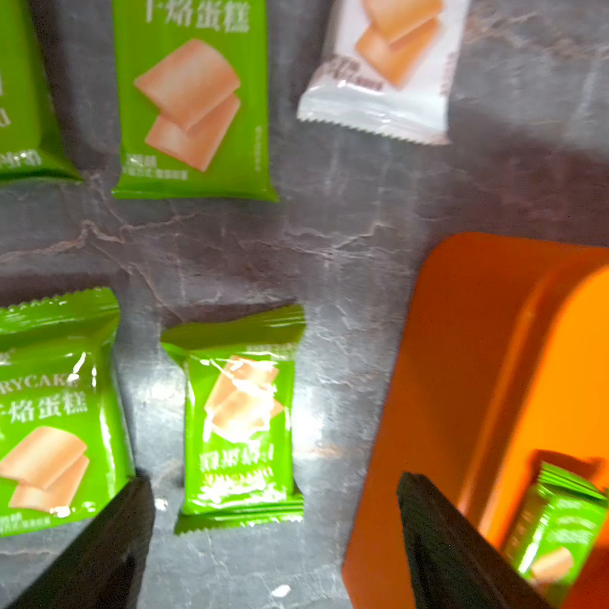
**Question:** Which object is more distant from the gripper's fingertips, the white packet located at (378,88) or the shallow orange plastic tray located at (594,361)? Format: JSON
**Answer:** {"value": "shallow orange plastic tray"}

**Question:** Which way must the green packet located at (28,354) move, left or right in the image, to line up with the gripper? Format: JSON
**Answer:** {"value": "right"}

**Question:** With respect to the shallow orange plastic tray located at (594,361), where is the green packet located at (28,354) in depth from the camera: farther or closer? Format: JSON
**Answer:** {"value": "closer"}

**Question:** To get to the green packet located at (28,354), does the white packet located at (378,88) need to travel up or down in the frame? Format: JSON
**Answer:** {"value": "down"}

